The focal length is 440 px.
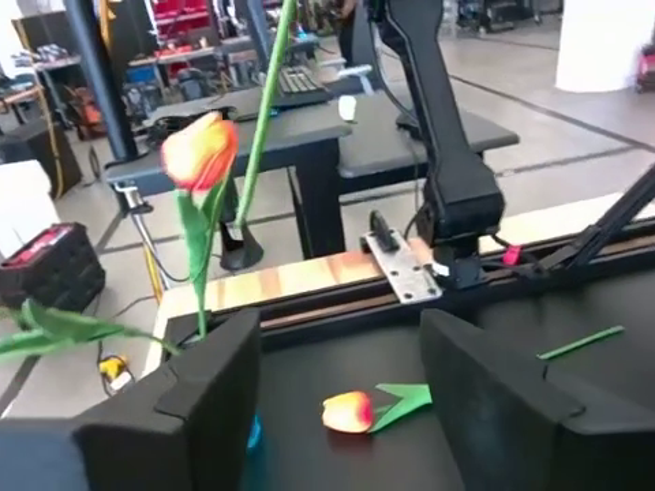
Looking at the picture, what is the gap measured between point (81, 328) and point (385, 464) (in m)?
0.27

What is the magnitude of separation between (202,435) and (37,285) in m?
2.18

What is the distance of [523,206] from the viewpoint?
2534 millimetres

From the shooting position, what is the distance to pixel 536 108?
3937 millimetres

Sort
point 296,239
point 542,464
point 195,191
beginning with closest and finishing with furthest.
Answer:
point 542,464, point 195,191, point 296,239

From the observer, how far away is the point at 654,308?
50.5cm

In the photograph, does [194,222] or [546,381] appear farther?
[194,222]

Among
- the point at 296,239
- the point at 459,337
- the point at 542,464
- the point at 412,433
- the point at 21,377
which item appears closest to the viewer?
the point at 542,464

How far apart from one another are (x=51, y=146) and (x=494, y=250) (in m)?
3.97

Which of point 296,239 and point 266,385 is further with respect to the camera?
point 296,239

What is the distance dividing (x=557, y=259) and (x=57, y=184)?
399.7 centimetres

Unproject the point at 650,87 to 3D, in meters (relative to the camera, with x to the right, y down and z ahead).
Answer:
(2.739, -1.341, 3.900)

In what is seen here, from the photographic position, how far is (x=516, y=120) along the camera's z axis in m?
3.74

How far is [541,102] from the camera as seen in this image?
4063 mm

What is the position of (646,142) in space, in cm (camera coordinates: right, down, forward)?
(211.1, -68.4, 303.9)

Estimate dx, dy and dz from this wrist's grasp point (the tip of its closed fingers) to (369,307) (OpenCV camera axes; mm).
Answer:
(46, 57, 439)

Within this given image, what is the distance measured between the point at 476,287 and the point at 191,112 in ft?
2.46

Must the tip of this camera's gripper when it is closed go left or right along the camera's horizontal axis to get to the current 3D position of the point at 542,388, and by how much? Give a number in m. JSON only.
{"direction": "right", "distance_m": 0.029}

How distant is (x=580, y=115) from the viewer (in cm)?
365.5

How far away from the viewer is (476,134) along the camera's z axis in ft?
2.94

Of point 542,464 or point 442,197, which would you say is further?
point 442,197

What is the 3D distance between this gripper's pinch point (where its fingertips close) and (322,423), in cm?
35.2

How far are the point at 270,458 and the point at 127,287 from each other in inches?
84.57

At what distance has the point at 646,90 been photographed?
3.92 meters

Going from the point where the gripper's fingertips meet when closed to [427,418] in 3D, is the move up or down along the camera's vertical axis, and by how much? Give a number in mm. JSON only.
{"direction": "down", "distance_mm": 142}

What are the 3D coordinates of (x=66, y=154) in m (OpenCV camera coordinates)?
(-2.280, -0.791, 3.711)

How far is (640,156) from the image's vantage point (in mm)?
2866
